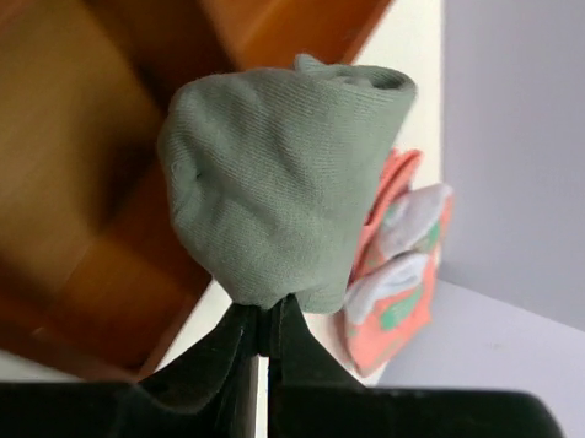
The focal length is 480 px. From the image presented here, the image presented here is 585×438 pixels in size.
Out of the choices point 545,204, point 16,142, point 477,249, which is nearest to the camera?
point 16,142

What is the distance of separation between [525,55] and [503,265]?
0.285 meters

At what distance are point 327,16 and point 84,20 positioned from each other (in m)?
0.092

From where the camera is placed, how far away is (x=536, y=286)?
1.878 ft

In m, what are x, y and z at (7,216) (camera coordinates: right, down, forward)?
(-0.079, -0.001, 0.132)

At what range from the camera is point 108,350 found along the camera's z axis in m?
0.138

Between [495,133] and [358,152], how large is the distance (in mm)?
377

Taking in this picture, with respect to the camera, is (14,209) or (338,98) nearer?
(338,98)

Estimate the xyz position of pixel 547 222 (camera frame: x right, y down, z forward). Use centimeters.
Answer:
(25.7, 0.4, 48.8)

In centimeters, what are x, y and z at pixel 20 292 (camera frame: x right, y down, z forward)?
(-8.1, 2.2, 14.0)

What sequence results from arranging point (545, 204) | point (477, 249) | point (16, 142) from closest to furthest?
point (16, 142) < point (545, 204) < point (477, 249)

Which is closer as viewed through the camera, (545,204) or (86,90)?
(86,90)

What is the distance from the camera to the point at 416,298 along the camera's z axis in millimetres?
391

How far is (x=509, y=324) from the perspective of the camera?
24.09 inches

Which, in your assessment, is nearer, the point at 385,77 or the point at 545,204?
the point at 385,77

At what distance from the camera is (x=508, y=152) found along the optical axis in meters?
0.451

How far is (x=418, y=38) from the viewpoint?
0.353 metres

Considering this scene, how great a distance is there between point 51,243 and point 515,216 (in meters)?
0.476

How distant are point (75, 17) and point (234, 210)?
7.3 centimetres

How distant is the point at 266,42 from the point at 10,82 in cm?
9.8

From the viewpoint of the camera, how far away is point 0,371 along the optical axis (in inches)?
5.89

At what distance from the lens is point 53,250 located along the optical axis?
0.146 metres

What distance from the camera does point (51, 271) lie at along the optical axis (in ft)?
0.484
